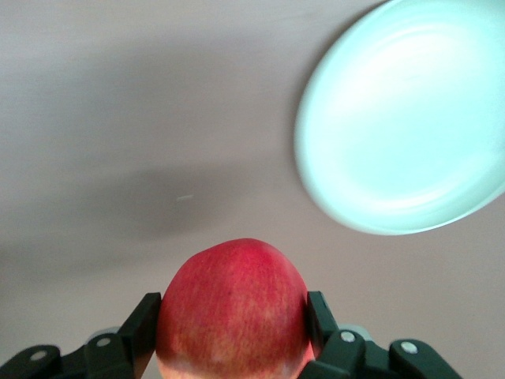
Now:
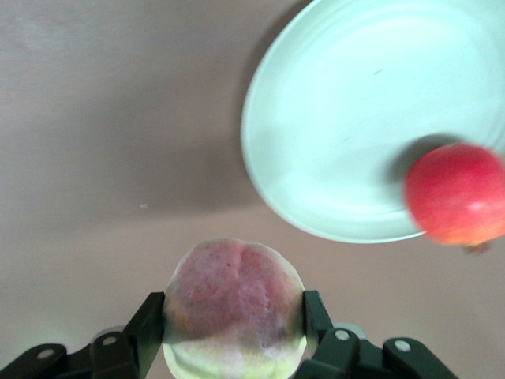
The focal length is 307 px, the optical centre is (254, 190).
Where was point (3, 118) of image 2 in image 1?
[61, 101]
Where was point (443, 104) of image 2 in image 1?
[459, 112]
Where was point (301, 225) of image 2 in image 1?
[336, 219]
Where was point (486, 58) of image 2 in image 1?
[493, 75]
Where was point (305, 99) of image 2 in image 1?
[351, 100]
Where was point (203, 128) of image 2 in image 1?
[257, 122]
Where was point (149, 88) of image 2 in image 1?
[214, 81]
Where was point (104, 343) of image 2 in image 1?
on the gripper
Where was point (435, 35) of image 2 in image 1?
[457, 55]
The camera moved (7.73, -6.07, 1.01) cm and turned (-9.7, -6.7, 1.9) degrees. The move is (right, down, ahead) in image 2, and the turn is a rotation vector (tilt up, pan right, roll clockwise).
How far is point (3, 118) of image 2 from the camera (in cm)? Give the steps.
In image 1: (61, 101)
Lens distortion: small
With the camera's turn undone = (61, 101) rotated by (9.7, 6.7, -1.9) degrees = (94, 55)
Disparity in x = 94 - 3 = 91 px
Pixels from centre = 94 - 254 = -160 px
Depth = (focal length * move right - pixels from centre * move ahead) / disparity = (307 * 7.73 - (-160) * 1.01) / 91 = (2373.11 - (-161.6)) / 91 = 2534.71 / 91 = 27.9 cm
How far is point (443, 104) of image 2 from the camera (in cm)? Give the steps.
In image 1: (459, 112)
Lens distortion: small
With the camera's turn undone = (459, 112) rotated by (9.7, 6.7, -1.9) degrees = (528, 34)
Disparity in x = 528 - 443 = 85 px
Pixels from centre = 528 - 254 = 274 px
Depth = (focal length * move right - pixels from centre * move ahead) / disparity = (307 * 7.73 - 274 * 1.01) / 85 = (2373.11 - 276.74) / 85 = 2096.37 / 85 = 24.7 cm
